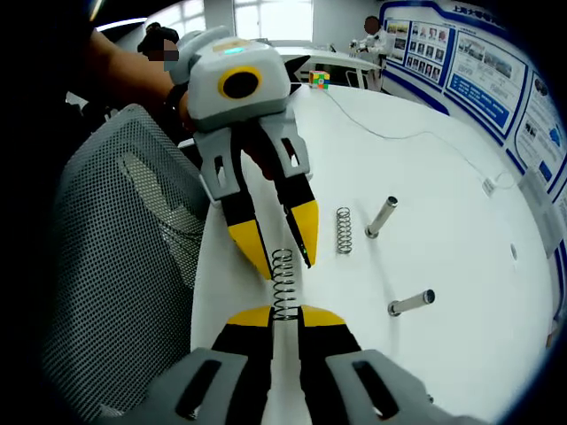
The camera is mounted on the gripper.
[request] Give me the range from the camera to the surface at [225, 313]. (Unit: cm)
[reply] 15.2
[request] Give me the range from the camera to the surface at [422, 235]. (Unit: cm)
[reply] 19.6
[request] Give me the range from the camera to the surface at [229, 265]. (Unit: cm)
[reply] 18.0
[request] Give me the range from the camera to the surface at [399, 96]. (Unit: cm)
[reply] 251.4
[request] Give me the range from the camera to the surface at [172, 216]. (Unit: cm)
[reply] 18.8
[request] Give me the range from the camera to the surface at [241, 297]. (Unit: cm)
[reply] 16.1
